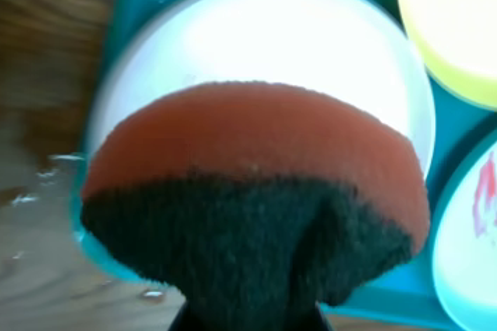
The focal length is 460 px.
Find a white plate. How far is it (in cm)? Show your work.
Location: (280, 30)
Edges: (116, 62), (427, 79)
Size in the image = √((427 − 116)² + (79 − 62)²) = 311 px
Real size ≈ 16.1 cm
Depth = focal length × real size ÷ size in the image = 460 × 16.1 ÷ 311 = 23.8 cm
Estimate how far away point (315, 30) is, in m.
0.24
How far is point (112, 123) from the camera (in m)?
0.23
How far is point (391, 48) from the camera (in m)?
0.24
